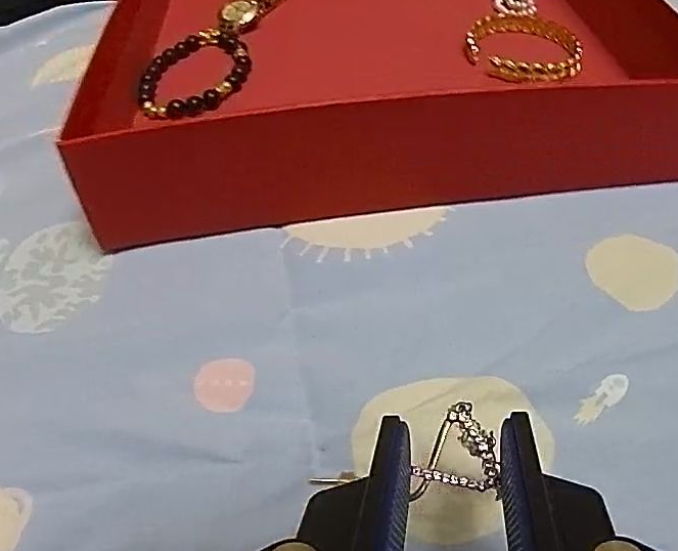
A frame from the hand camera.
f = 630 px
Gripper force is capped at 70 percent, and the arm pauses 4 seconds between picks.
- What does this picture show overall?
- A gripper holds a sparkly piece of jewellery above a light blue space-patterned cloth, with a red box containing bracelets and other jewellery behind it.
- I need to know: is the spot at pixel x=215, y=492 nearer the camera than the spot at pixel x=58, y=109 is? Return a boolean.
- true
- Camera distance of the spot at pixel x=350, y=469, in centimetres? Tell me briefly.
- Close to 16.3 cm.
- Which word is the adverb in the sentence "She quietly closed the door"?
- The adverb is "quietly".
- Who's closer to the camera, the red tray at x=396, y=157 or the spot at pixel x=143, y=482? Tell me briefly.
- That would be the spot at pixel x=143, y=482.
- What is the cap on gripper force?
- 70 percent
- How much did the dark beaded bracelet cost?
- The photo can't tell us what the bracelet cost.
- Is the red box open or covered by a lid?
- Open, with no lid on
